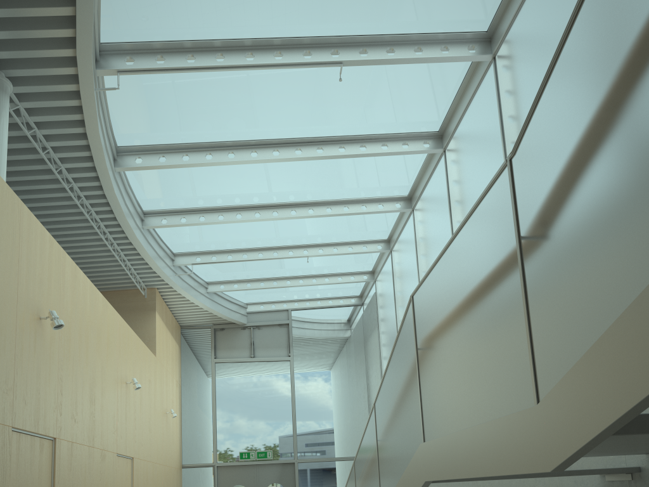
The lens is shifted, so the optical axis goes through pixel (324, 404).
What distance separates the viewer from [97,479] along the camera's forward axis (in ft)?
22.1

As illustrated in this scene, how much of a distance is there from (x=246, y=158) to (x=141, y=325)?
461 cm

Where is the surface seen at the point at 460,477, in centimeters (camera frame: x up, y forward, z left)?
(-38, 278, -70)

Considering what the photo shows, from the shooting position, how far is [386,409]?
4555mm

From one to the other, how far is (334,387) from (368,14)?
915cm

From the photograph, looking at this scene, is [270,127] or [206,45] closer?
[206,45]

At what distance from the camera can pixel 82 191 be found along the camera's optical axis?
7.02 m

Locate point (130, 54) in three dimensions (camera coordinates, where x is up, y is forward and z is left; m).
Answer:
(3.54, 5.45, 1.96)

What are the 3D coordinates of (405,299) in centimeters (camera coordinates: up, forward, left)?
(194, 995, -149)

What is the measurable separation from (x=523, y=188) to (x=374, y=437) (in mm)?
3327

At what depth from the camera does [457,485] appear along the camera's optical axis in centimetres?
741

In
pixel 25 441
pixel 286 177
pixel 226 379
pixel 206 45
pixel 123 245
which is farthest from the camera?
pixel 226 379

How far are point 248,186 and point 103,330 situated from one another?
3.16 m

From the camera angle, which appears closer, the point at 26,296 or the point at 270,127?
the point at 26,296

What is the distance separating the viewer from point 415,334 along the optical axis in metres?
3.60

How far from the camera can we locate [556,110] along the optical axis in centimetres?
180

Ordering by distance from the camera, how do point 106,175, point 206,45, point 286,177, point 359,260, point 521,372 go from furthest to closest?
point 359,260
point 286,177
point 106,175
point 206,45
point 521,372

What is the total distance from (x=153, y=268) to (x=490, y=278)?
27.5 feet

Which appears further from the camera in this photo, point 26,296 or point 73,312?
point 73,312

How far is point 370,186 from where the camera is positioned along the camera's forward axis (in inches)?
343

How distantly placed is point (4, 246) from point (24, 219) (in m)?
0.55

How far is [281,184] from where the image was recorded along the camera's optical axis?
27.4 ft

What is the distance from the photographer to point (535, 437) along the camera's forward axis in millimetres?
1983
